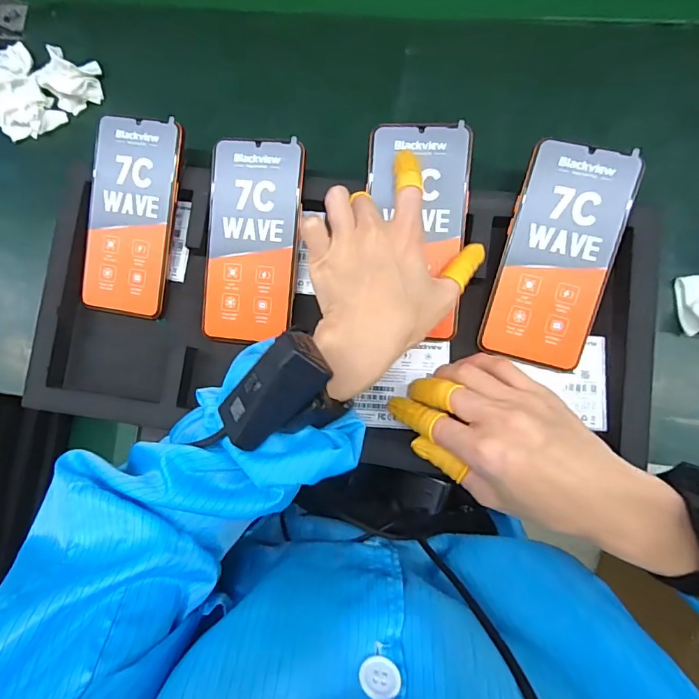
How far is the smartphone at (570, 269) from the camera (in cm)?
33.3
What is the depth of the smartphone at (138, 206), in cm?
38.2
